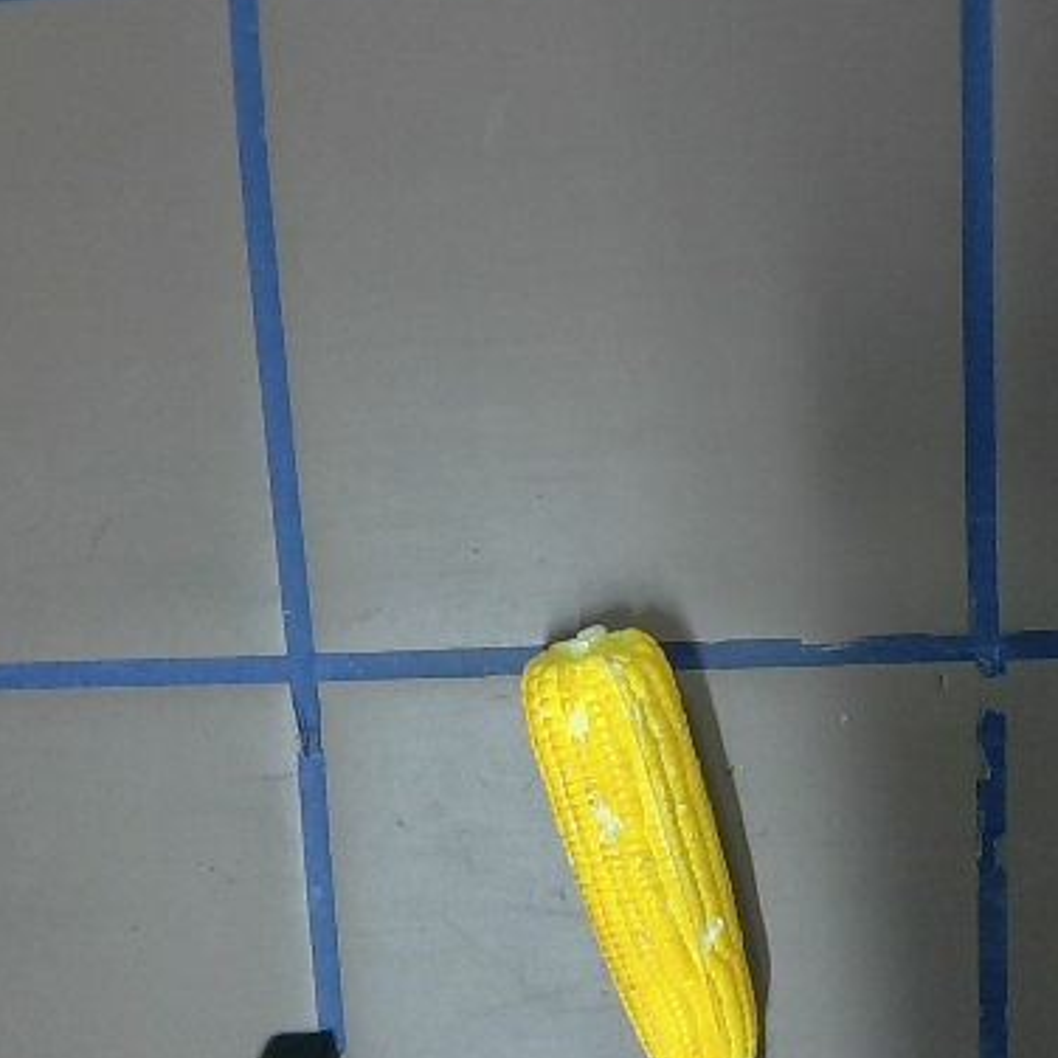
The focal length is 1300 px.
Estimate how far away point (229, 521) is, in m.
0.451
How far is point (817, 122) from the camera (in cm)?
41.5
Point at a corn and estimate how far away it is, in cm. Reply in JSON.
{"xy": [603, 704], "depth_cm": 40.1}
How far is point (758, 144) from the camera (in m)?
0.418
